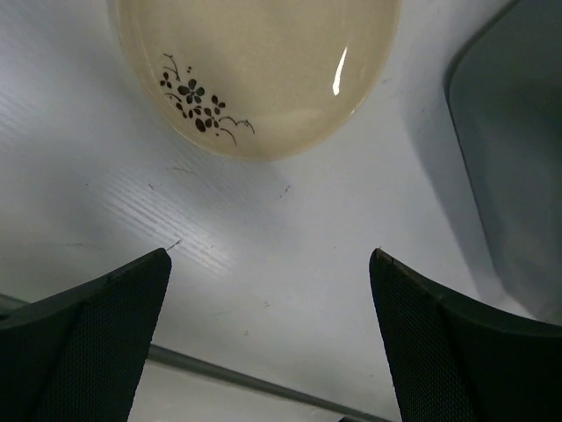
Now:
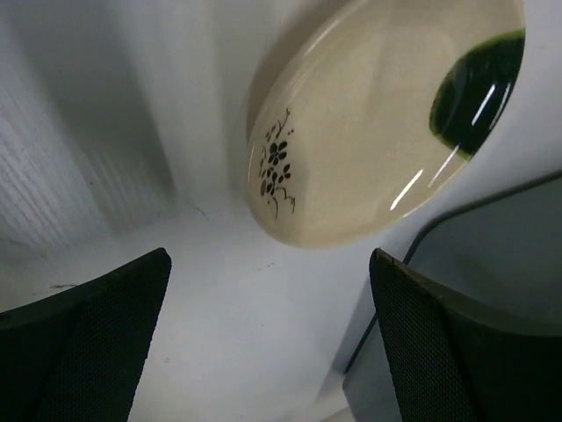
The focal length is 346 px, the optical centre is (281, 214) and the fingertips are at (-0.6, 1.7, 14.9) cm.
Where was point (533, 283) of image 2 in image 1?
out of view
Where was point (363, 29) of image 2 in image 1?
out of view
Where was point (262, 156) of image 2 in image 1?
[173, 101]
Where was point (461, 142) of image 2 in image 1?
out of view
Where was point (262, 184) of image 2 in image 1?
[196, 122]
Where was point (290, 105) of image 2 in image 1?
[164, 49]
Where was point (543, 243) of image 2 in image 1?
out of view
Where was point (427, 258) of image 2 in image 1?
[468, 108]
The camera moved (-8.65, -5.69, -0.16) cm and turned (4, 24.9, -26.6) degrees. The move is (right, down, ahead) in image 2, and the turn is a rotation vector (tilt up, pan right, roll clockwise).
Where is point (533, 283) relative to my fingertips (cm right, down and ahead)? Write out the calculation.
Match in image 1: out of view, so can't triangulate
Depth by eye ≈ 23.5 cm
Right of the camera ≈ 17.4 cm
Down from the camera ≈ 4.8 cm
Offset = (right, down, depth) − fingertips = (17.4, 4.8, 23.5) − (-0.6, 1.7, 14.9) = (18.0, 3.1, 8.6) cm
Between the fingers? no
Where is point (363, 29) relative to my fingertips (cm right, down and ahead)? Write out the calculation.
Match in image 1: out of view, so can't triangulate
Depth by eye ≈ 13.5 cm
Right of the camera = (x − centre x) × depth / focal length = (363 − 281) × 13.5 / 346 = 3.2 cm
Down from the camera = (y − centre y) × depth / focal length = (29 − 214) × 13.5 / 346 = -7.2 cm
Offset = (right, down, depth) − fingertips = (3.2, -7.2, 13.5) − (-0.6, 1.7, 14.9) = (3.8, -8.9, -1.4) cm
Between the fingers? no
